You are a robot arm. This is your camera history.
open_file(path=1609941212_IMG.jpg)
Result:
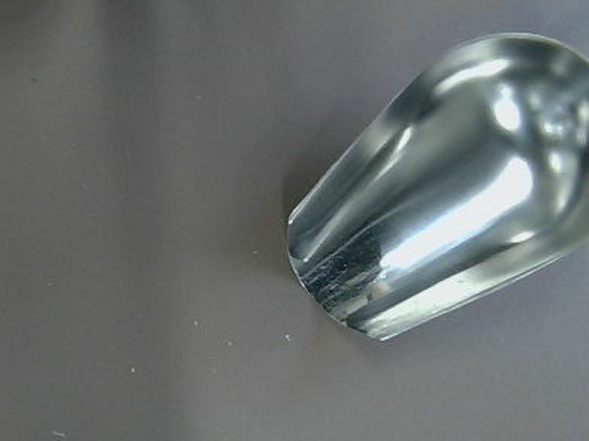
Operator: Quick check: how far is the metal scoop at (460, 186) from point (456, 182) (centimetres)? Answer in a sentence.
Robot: distance from the metal scoop at (460, 186) to point (456, 182) is roughly 0.2 cm
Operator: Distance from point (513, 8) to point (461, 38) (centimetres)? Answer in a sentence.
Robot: The segment joining point (461, 38) and point (513, 8) has a length of 2.8 cm.
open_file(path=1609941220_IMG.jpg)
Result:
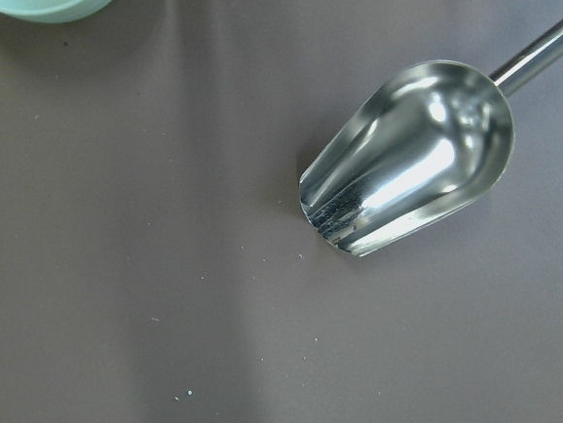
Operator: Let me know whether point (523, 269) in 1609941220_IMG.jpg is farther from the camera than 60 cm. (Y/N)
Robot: N
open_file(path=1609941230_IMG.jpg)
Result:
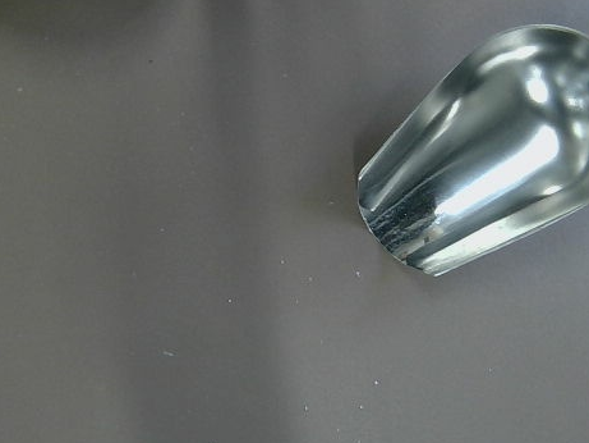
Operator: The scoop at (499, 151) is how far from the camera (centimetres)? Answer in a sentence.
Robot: Seen from the camera, the scoop at (499, 151) lies at a depth of 30.4 cm.
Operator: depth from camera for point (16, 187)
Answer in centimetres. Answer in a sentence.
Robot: Point (16, 187) appears at a camera distance of 34.9 cm.
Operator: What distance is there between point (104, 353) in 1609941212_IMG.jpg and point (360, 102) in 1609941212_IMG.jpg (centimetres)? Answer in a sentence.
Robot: A straight line from point (104, 353) in 1609941212_IMG.jpg to point (360, 102) in 1609941212_IMG.jpg would be 16.9 cm long.
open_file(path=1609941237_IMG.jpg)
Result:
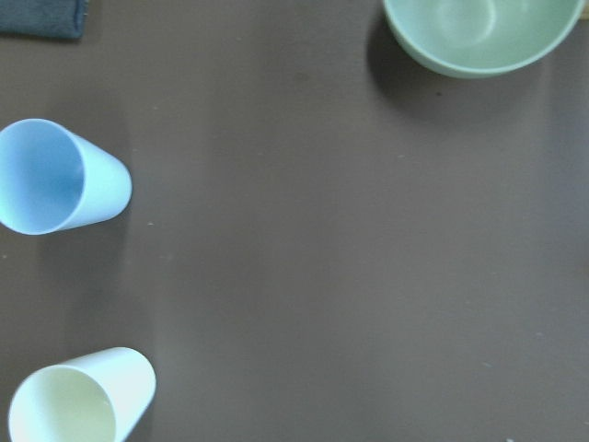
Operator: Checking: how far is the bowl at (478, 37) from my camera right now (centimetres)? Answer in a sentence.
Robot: The range from the camera to the bowl at (478, 37) is 33.1 cm.
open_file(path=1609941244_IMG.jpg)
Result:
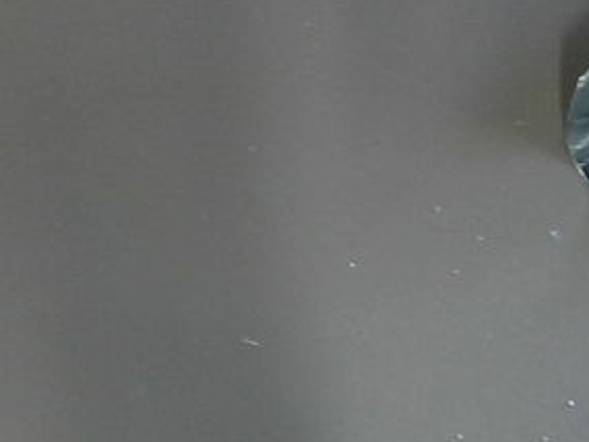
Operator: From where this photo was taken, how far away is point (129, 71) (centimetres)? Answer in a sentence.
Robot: The camera is separated from point (129, 71) by 35.1 cm.
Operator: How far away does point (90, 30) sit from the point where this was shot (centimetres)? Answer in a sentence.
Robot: Along the camera's viewing axis, point (90, 30) is 35.1 cm out.
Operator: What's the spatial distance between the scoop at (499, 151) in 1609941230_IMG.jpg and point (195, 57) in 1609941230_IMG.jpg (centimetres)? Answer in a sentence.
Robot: Measured in 3D, the distance from the scoop at (499, 151) in 1609941230_IMG.jpg to point (195, 57) in 1609941230_IMG.jpg is 17.8 cm.
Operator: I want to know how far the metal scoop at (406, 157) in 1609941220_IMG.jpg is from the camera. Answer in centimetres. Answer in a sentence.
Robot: Measured from the camera, the metal scoop at (406, 157) in 1609941220_IMG.jpg is 30.5 cm away.
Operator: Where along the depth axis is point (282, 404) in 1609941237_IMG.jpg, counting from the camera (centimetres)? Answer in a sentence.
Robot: Measured from the camera, point (282, 404) in 1609941237_IMG.jpg is 34.4 cm away.
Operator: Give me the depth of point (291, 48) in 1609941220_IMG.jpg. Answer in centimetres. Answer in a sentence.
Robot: The camera sees point (291, 48) in 1609941220_IMG.jpg at a depth of 33.1 cm.
